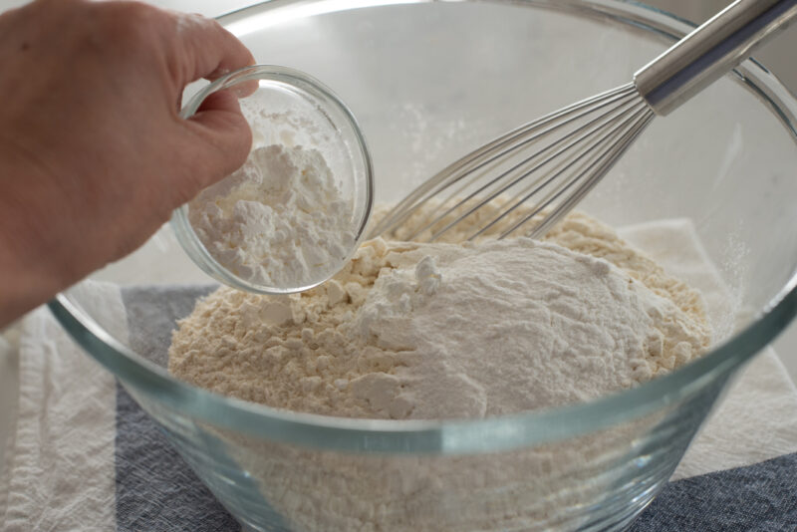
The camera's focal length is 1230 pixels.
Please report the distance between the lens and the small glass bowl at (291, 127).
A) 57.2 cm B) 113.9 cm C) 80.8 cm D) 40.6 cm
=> D
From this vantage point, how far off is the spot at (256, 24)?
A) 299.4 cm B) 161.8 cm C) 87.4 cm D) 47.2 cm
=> D
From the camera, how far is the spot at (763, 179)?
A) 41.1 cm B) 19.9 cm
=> A
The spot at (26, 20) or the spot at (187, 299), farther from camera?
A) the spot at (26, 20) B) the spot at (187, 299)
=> B
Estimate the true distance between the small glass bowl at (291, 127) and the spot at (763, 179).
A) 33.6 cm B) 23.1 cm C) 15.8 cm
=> C
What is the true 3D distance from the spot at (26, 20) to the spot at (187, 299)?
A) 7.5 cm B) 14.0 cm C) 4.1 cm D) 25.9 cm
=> B
